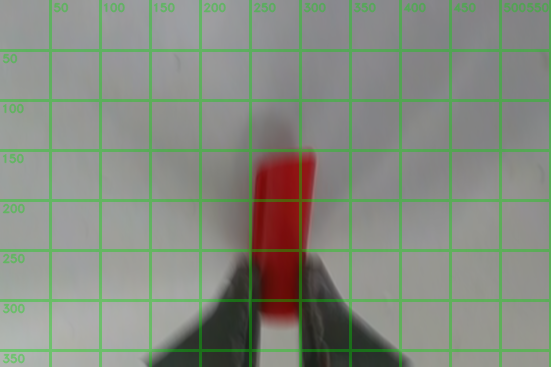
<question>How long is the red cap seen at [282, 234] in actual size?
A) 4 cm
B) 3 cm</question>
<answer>A)</answer>
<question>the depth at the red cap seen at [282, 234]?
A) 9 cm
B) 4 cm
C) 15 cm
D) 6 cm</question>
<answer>C)</answer>
